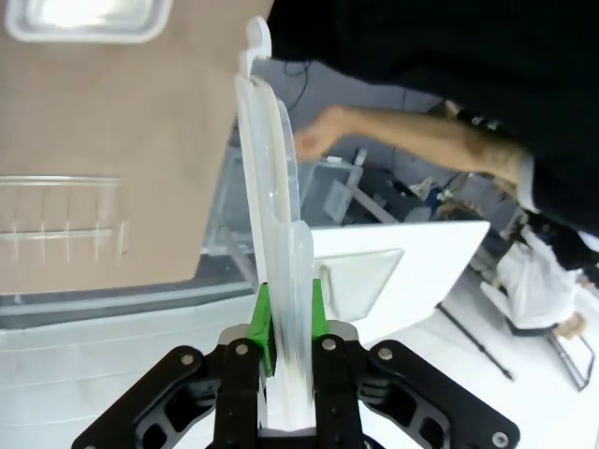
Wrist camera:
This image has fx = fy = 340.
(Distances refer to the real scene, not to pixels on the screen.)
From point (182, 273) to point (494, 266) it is 293cm.
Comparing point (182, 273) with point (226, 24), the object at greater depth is point (182, 273).
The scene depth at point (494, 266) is 275cm.
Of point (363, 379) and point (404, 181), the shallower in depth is point (363, 379).
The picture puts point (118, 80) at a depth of 36cm.
